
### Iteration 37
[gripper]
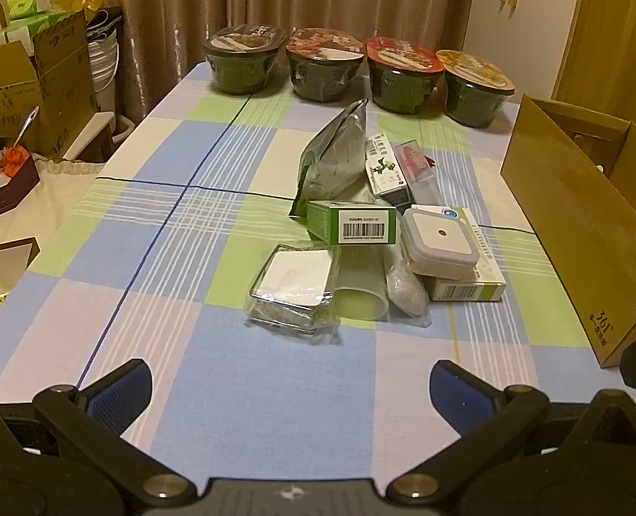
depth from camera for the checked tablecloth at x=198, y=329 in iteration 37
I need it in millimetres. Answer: 337
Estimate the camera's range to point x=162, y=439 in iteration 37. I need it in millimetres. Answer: 266

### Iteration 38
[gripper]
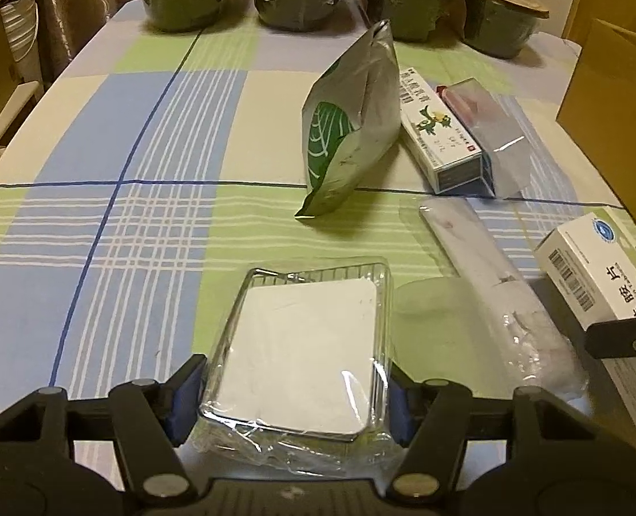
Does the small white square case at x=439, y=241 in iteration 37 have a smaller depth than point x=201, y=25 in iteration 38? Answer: yes

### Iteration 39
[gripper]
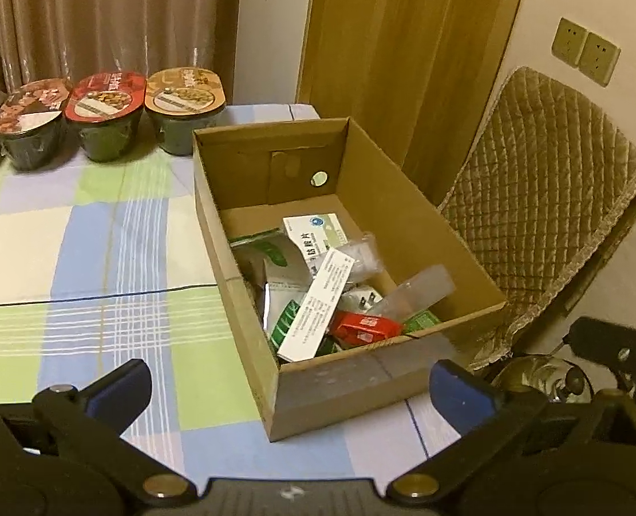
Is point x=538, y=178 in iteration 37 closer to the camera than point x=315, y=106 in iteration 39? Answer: yes
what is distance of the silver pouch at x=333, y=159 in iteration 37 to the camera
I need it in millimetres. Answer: 420
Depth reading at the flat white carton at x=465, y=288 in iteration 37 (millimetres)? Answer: 370
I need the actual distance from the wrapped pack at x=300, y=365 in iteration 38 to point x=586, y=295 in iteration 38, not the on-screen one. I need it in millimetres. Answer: 154
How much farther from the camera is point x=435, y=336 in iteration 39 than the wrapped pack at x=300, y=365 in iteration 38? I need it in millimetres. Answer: 178
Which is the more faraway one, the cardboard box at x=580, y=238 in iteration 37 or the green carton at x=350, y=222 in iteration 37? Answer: cardboard box
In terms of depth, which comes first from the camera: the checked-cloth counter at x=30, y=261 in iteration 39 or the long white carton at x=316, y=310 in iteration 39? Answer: long white carton
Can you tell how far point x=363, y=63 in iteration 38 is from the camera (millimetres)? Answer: 254
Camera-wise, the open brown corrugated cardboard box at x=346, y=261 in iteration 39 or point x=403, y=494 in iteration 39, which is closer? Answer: point x=403, y=494 in iteration 39
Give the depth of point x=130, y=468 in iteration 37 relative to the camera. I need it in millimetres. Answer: 62
